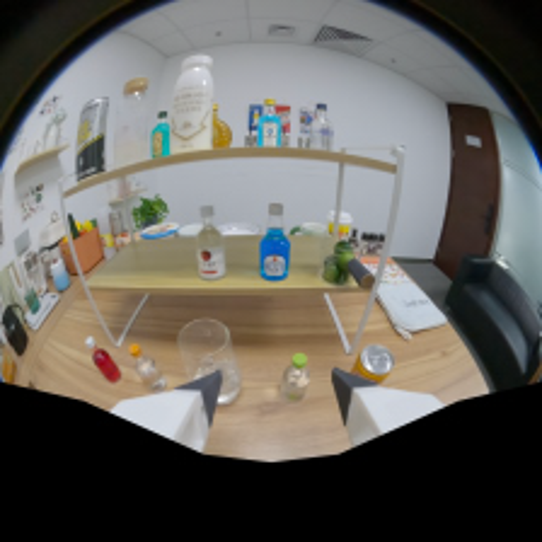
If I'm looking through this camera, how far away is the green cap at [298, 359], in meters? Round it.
It's about 0.24 m away.
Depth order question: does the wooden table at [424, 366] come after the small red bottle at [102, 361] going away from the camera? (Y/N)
Y
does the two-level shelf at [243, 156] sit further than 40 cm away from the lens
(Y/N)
N
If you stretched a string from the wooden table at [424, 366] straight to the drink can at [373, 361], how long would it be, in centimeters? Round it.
roughly 20 cm
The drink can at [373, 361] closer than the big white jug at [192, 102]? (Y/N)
N
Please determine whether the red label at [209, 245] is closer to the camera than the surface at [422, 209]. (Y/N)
Y
